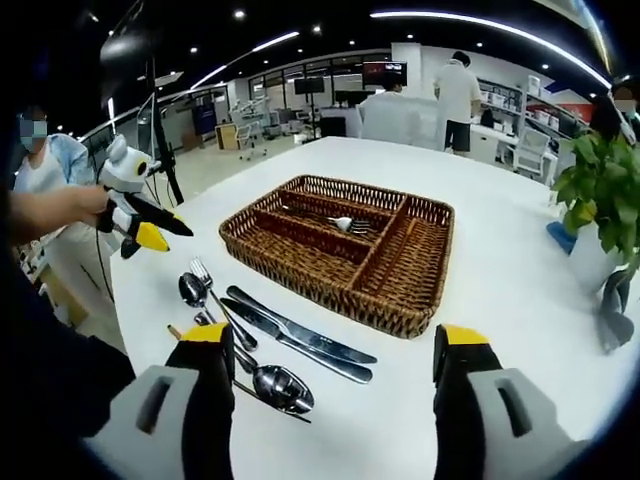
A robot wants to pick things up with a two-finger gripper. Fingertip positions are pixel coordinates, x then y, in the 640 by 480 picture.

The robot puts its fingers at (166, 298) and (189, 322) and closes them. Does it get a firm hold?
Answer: No

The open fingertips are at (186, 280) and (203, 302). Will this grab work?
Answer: Yes

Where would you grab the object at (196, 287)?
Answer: [[177, 309], [207, 270]]

